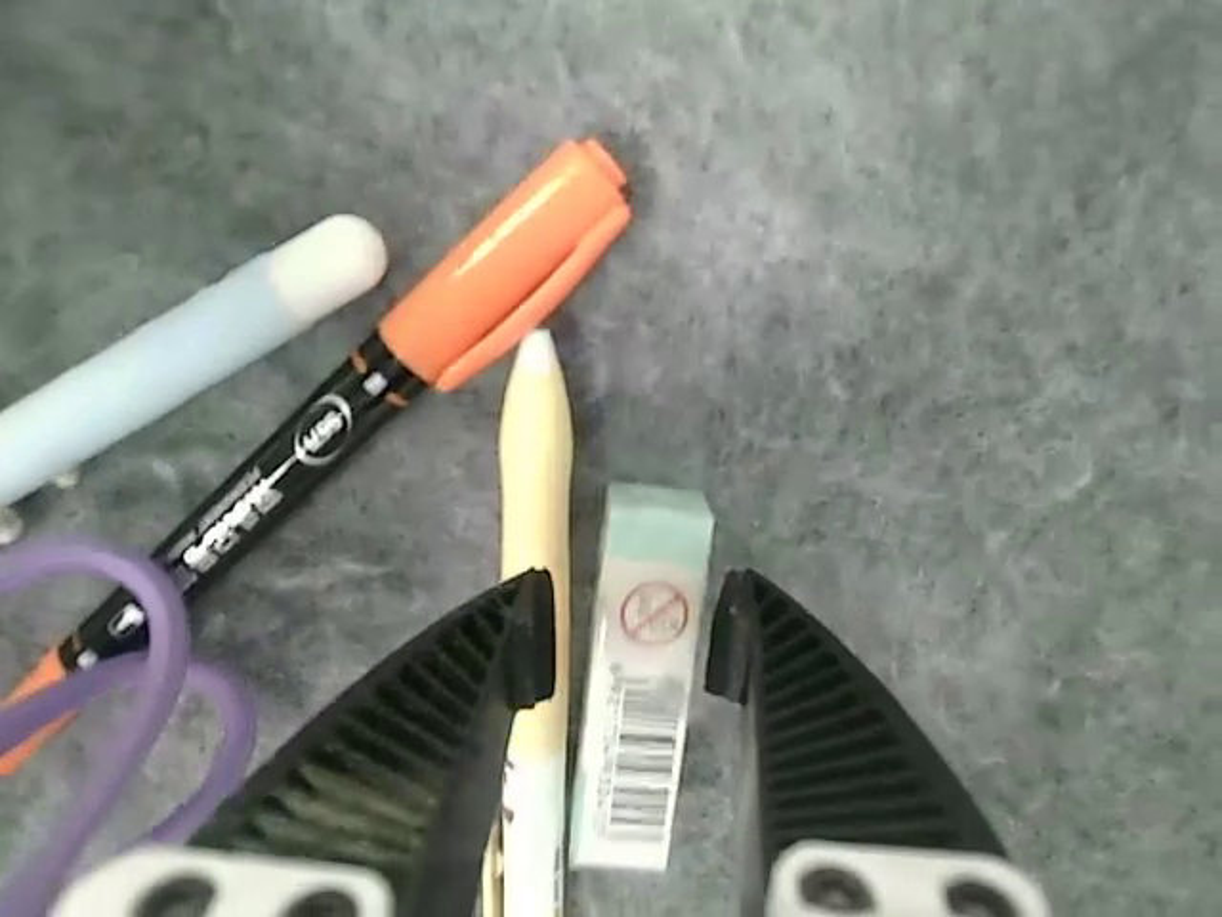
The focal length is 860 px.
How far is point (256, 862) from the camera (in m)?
0.075
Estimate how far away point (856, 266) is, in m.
0.130
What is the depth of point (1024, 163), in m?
0.128
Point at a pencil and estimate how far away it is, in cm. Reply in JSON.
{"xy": [535, 459], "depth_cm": 12.7}
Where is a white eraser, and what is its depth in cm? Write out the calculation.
Position in the image: (648, 736)
Opposite edges: (619, 868), (663, 488)
Size in pixels = sqrt((663 - 619)^2 + (868 - 488)^2) = 383 px
Actual size ≈ 6.0 cm
Depth = focal length * actual size / size in pixels = 860 * 6.0 / 383 = 13.5 cm
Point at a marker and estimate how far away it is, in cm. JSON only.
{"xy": [489, 270], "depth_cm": 12.0}
